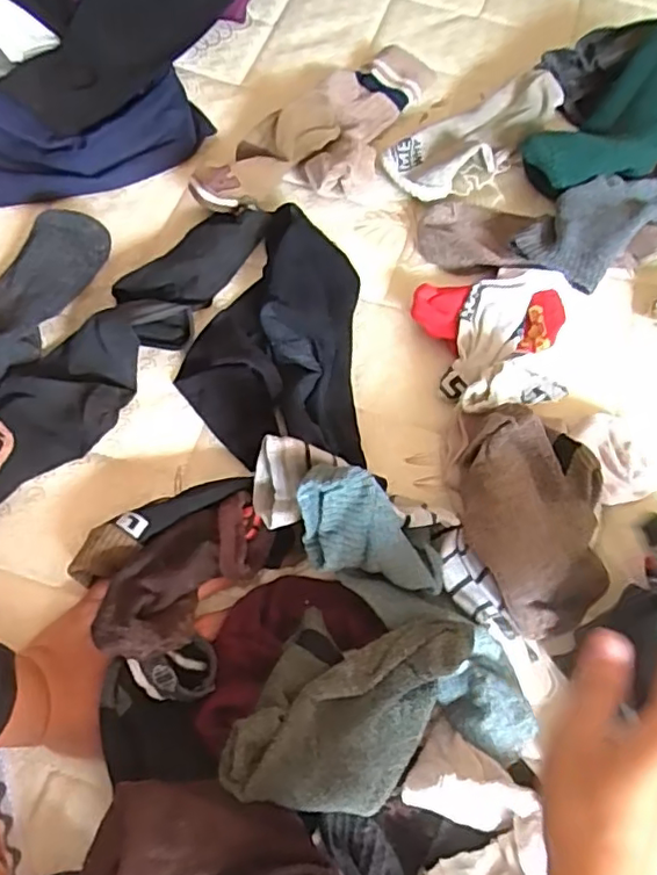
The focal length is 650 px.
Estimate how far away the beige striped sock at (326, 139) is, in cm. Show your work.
Opposite edges: (208, 207), (421, 61)
Physical size ≈ 24.3 cm
Apparent size = √((421 − 208)² + (207 − 61)²) = 258 px
Depth = focal length × physical size / apparent size = 650 × 24.3 / 258 = 61.2 cm
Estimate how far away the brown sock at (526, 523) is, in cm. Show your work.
Opposite edges: (499, 407), (575, 630)
Physical size ≈ 16.3 cm
Apparent size = √((575 − 499)² + (630 − 407)²) = 236 px
Depth = focal length × physical size / apparent size = 650 × 16.3 / 236 = 44.9 cm
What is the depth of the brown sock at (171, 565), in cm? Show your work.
Opposite edges: (95, 647), (250, 497)
Physical size ≈ 14.2 cm
Apparent size = √((250 − 95)² + (647 − 497)²) = 216 px
Depth = focal length × physical size / apparent size = 650 × 14.2 / 216 = 42.7 cm
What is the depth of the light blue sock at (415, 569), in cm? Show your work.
Opposite edges: (305, 478), (534, 738)
Physical size ≈ 22.4 cm
Apparent size = √((534 − 305)² + (738 − 478)²) = 346 px
Depth = focal length × physical size / apparent size = 650 × 22.4 / 346 = 42.1 cm
